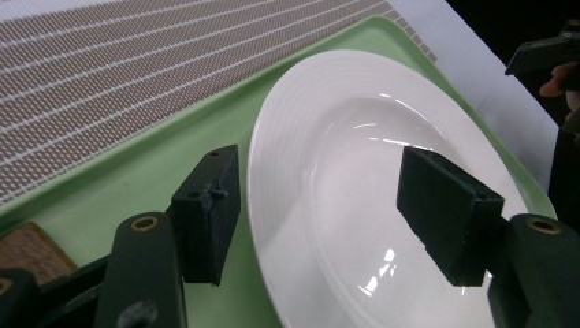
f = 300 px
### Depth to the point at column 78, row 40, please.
Roughly 5.9 inches.

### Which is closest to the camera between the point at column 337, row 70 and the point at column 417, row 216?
The point at column 417, row 216.

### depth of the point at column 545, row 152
Roughly 14.6 inches.

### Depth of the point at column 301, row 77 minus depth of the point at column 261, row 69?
Roughly -1.6 inches.

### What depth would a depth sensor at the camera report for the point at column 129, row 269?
Roughly 2.1 inches.

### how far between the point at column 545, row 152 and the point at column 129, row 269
Roughly 18.7 inches.

